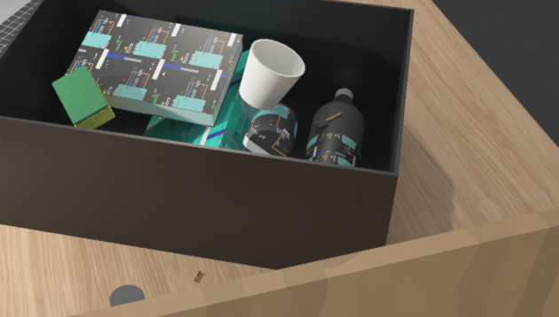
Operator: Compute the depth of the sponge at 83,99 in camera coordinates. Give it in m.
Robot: 1.16m
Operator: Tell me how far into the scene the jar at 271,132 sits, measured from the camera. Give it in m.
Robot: 1.14m
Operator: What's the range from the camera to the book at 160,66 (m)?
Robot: 1.24m
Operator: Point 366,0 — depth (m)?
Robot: 1.75m
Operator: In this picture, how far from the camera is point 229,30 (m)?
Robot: 1.40m
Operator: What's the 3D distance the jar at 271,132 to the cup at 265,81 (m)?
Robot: 0.08m
